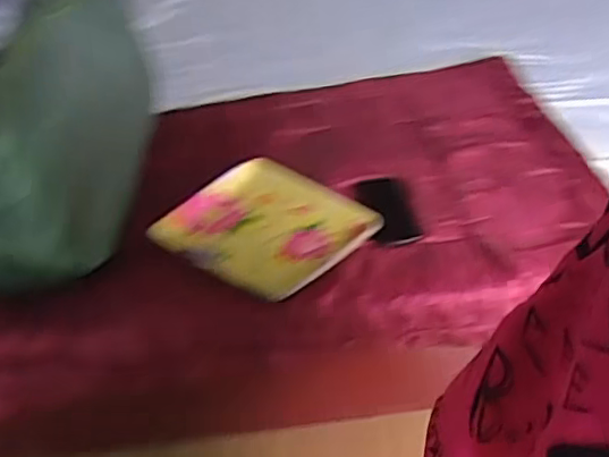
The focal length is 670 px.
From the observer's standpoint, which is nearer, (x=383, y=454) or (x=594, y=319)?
(x=594, y=319)

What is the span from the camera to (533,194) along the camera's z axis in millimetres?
1122

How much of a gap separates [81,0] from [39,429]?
31.92 inches

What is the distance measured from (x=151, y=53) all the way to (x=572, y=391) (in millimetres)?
1528

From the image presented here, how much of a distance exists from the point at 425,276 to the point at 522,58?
76.9 centimetres

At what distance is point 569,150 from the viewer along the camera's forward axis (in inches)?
47.43

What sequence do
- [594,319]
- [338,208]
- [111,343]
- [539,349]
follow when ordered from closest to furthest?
[594,319]
[539,349]
[111,343]
[338,208]

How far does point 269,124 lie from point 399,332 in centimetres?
54.4

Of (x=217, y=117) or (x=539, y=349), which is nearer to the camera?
(x=539, y=349)

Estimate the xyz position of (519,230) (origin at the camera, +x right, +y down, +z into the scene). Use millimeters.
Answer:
(348, 4, 1054)

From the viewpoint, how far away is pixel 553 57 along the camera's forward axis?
1.521 m

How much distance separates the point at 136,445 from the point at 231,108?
681 millimetres

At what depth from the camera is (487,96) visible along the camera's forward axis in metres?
1.347

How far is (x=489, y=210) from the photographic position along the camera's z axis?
1.100 metres

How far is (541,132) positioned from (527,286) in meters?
0.405

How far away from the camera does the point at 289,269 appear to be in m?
1.003

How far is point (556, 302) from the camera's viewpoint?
0.270m

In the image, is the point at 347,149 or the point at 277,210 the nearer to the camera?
the point at 277,210

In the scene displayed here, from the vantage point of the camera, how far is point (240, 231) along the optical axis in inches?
43.21

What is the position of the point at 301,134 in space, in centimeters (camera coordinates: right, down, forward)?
(-0.3, -18.1, 131.2)

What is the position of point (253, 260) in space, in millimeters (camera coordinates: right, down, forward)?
(-76, 50, 1021)

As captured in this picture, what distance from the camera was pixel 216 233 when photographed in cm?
110.9

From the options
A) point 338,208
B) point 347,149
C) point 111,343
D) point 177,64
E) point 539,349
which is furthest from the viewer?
point 177,64
